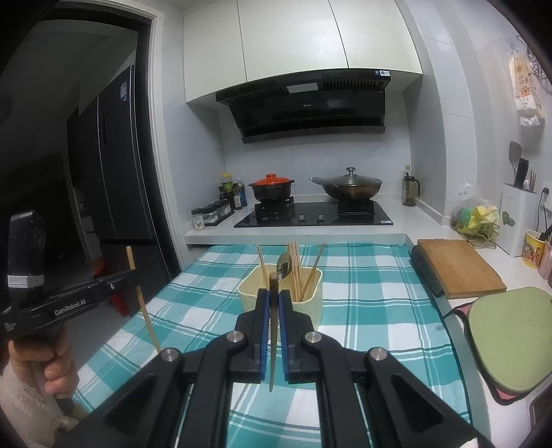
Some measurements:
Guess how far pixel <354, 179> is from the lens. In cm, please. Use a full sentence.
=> The range from the camera to pixel <354, 179> is 92.9 cm.
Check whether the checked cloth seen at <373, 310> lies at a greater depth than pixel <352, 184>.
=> No
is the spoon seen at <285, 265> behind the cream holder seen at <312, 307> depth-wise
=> Yes
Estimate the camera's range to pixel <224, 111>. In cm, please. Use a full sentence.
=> The estimated depth of pixel <224, 111> from the camera is 126.4 cm.
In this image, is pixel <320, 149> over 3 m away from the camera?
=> No
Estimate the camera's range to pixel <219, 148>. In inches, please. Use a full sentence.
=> The distance from the camera to pixel <219, 148> is 52.3 in.
